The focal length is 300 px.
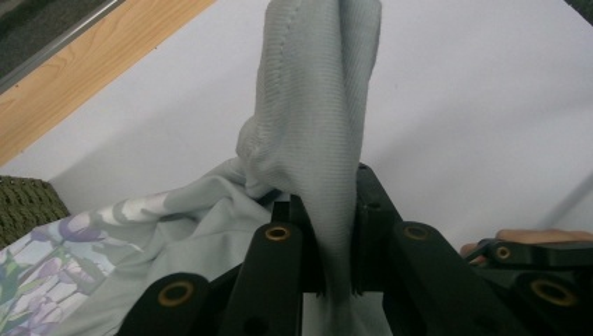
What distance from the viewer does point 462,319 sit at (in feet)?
0.157

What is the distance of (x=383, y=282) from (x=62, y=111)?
1.458 feet

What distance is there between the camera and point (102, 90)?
359mm

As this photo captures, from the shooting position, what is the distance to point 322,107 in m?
0.077

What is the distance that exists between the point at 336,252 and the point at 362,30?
6.0 cm

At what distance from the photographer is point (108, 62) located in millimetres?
384

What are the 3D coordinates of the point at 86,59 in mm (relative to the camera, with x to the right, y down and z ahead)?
(-271, -140, 387)

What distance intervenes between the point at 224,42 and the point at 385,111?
0.204 m

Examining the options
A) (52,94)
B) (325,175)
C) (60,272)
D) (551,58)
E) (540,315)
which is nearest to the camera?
(540,315)

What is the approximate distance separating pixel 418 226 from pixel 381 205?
10mm

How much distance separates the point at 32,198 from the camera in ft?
1.023

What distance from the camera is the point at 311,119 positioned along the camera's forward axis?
79 mm

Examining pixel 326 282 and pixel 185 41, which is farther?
pixel 185 41

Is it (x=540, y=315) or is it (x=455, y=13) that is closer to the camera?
(x=540, y=315)

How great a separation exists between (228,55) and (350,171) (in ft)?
1.054

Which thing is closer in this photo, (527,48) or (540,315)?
(540,315)

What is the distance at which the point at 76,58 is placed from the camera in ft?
1.273

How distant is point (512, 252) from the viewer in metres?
0.130

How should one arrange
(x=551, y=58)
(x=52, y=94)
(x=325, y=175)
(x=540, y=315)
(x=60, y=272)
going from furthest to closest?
(x=52, y=94) > (x=551, y=58) > (x=60, y=272) > (x=325, y=175) > (x=540, y=315)

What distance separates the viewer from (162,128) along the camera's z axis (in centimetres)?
34.9

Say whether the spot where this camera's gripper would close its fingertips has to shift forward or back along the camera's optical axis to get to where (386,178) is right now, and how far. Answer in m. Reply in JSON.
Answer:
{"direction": "forward", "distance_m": 0.213}

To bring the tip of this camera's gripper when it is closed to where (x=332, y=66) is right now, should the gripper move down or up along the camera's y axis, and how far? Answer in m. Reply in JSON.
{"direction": "up", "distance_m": 0.033}

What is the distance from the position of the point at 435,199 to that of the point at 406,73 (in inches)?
5.64

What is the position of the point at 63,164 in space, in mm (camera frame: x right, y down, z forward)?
(-271, -4, 350)

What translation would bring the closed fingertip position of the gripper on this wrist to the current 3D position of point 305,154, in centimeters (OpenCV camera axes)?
(-0.7, -1.1, -3.2)

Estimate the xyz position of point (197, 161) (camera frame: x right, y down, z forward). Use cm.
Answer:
(-11.1, -0.7, 34.2)

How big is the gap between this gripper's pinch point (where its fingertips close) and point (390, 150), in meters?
0.237
